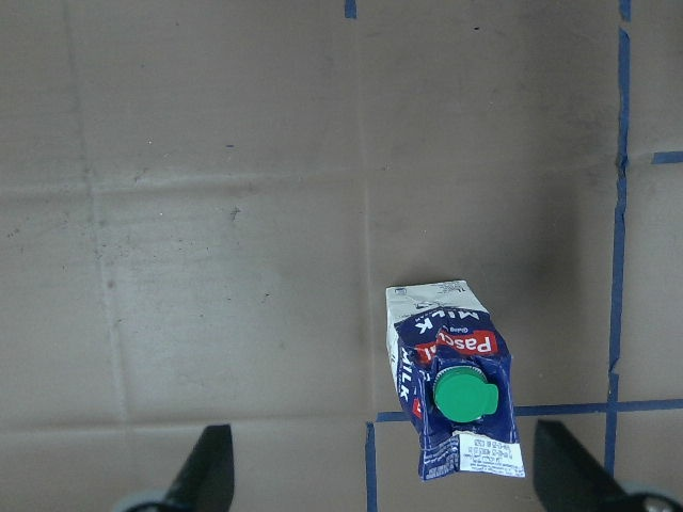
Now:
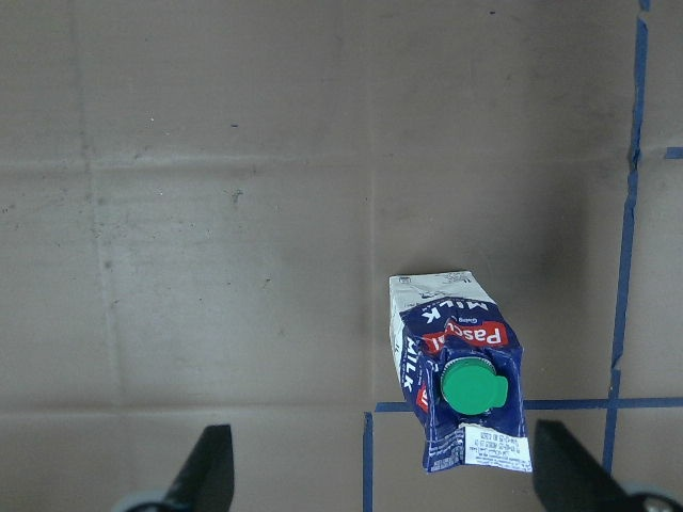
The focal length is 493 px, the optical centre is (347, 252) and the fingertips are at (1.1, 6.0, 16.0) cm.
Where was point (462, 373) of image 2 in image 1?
[453, 382]
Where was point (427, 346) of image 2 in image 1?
[419, 356]
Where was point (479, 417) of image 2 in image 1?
[472, 424]
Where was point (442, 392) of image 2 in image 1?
[435, 400]
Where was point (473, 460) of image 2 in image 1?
[467, 467]
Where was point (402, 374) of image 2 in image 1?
[399, 384]
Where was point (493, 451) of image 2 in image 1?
[487, 458]
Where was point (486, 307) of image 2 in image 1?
[477, 316]
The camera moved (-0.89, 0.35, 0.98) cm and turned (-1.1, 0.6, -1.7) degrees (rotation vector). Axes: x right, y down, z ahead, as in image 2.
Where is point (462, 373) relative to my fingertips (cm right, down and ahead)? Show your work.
In image 1: (453, 382)
Lens distortion: small
Corrected for the turn = (453, 382) rotated by (1.1, -0.6, 1.7) degrees = (443, 375)
Disparity in x = 443 - 462 = -19 px
Pixels from centre = 443 - 347 = 96 px
Depth = (focal length · move right - pixels from centre · move ahead) / disparity = (493 · (-0.89) - 96 · 0.98) / (-19) = (-438.77 - 94.08) / (-19) = -532.85 / (-19) = 28.0 cm
Right of the camera = (x - centre x) · depth / focal length = (462 - 347) · 28.0 / 493 = 6.5 cm
Down from the camera = (y - centre y) · depth / focal length = (373 - 252) · 28.0 / 493 = 6.9 cm
Offset = (right, down, depth) - fingertips = (6.5, 6.9, 28.0) - (1.1, 6.0, 16.0) = (5.4, 0.9, 12.0) cm
Between the fingers? no
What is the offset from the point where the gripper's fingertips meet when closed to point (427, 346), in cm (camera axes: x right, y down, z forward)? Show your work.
In image 1: (419, 356)
Lens distortion: small
Corrected for the turn = (419, 356) rotated by (1.1, -0.6, 1.7) degrees = (411, 348)
Disparity in x = 411 - 427 = -16 px
Pixels from centre = 411 - 347 = 64 px
Depth = (focal length · move right - pixels from centre · move ahead) / disparity = (493 · (-0.89) - 64 · 0.98) / (-16) = (-438.77 - 62.72) / (-16) = -501.49 / (-16) = 31.3 cm
Right of the camera = (x - centre x) · depth / focal length = (427 - 347) · 31.3 / 493 = 5.1 cm
Down from the camera = (y - centre y) · depth / focal length = (346 - 252) · 31.3 / 493 = 6.0 cm
Offset = (right, down, depth) - fingertips = (5.1, 6.0, 31.3) - (1.1, 6.0, 16.0) = (4.0, 0.0, 15.3) cm
Between the fingers? no
